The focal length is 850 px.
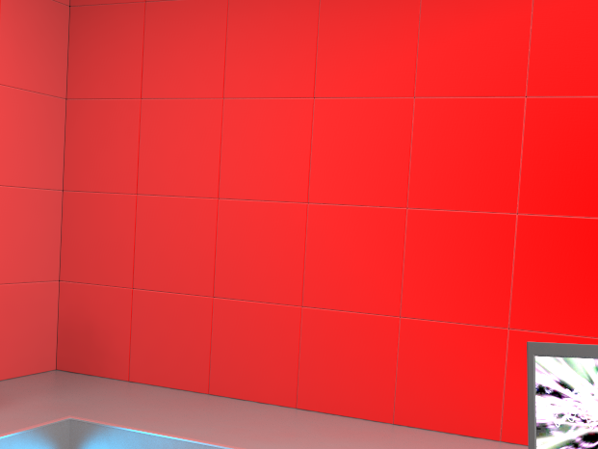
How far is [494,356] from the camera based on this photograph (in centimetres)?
370

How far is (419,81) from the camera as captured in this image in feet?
12.7

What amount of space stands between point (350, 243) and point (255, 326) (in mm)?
651

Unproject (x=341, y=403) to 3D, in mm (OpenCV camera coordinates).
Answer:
(201, 849, 4015)

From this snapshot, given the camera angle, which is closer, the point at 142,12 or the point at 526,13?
the point at 526,13

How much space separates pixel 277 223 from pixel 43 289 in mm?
1417

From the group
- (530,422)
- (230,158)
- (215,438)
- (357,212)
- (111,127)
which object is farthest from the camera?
(111,127)

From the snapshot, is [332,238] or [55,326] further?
[55,326]

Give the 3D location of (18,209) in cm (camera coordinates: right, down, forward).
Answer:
(-145, -7, 447)

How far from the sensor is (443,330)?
3.81 m

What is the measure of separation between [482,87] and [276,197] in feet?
3.64

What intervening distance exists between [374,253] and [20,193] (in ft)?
6.20

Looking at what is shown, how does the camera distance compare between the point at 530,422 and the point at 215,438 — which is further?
the point at 215,438

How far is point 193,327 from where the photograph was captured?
438 centimetres

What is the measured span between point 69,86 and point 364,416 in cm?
241

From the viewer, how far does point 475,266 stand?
148 inches

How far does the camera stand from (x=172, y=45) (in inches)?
176

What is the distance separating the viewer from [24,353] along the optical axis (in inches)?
179

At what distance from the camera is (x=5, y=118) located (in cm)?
437

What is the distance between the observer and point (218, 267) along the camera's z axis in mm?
4323

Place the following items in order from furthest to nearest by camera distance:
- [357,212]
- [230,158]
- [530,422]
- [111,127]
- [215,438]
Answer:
[111,127]
[230,158]
[357,212]
[215,438]
[530,422]

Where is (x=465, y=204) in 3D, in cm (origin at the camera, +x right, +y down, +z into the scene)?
(74, -9, 377)

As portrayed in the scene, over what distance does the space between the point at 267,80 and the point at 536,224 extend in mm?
1482
